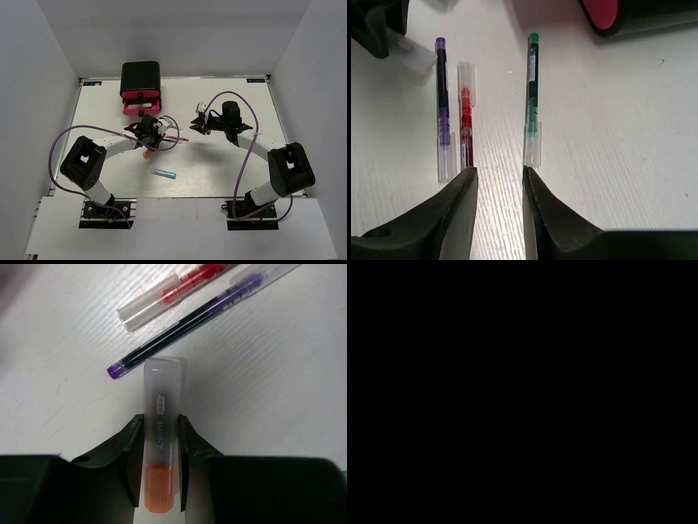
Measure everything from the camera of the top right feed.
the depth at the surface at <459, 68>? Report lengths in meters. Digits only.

0.310

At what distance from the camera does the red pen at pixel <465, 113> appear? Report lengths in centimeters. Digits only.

28.8

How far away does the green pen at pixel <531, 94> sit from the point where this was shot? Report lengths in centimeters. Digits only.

30.9

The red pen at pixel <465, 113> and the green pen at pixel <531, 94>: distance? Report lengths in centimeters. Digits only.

6.6

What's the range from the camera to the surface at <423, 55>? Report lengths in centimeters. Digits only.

29.7

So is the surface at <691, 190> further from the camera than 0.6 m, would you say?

No

